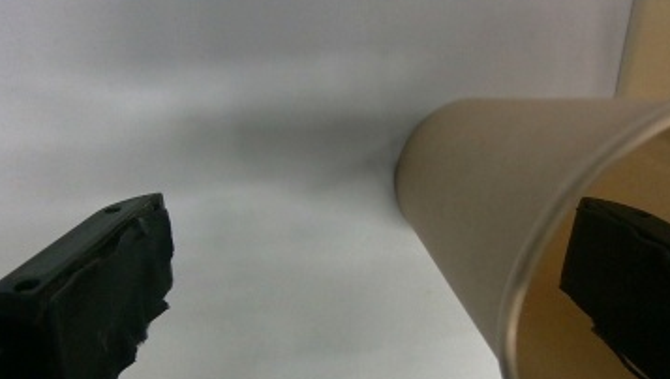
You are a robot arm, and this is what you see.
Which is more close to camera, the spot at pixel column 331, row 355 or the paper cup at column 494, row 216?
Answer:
the paper cup at column 494, row 216
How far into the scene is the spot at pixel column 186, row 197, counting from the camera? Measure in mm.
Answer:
125 mm
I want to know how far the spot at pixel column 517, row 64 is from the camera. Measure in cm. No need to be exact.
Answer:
14 cm
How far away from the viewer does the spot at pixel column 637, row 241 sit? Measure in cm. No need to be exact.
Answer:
7 cm
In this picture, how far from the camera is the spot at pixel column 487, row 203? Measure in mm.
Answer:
77 mm
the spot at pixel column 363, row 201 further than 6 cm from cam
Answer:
yes
